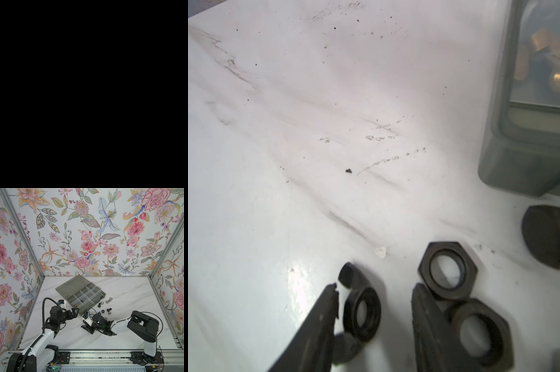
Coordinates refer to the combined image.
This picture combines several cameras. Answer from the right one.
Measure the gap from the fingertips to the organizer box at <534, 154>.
8.8 cm
